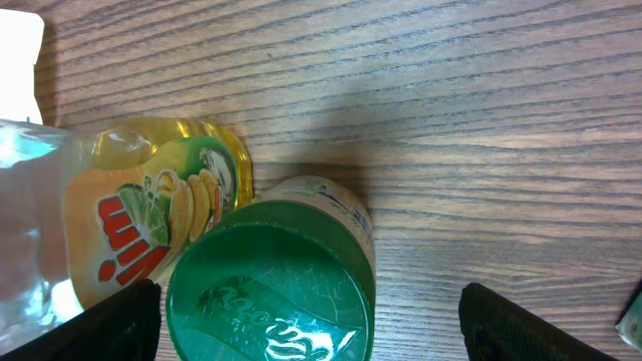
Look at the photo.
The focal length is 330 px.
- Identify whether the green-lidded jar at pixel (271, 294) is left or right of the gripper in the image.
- Left.
